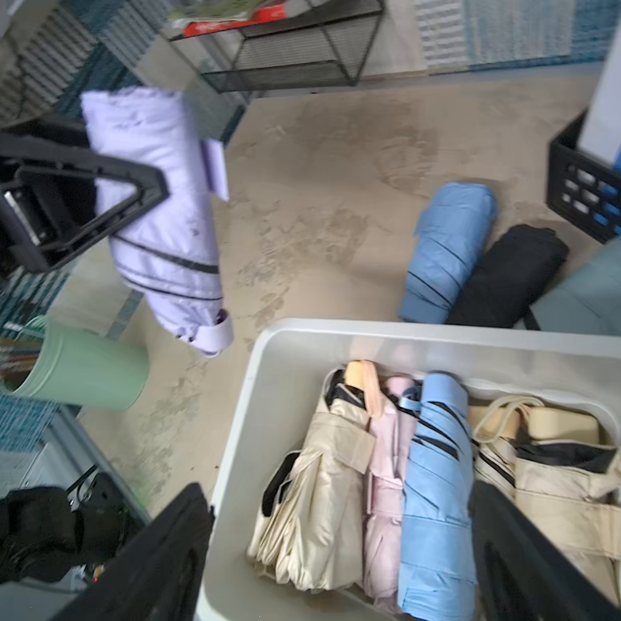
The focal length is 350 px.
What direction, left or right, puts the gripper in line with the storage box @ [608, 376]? right
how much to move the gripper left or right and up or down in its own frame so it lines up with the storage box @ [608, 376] 17.0 centimeters to the right, 4.7 centimeters down
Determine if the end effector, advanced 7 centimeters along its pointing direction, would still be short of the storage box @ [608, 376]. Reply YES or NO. YES
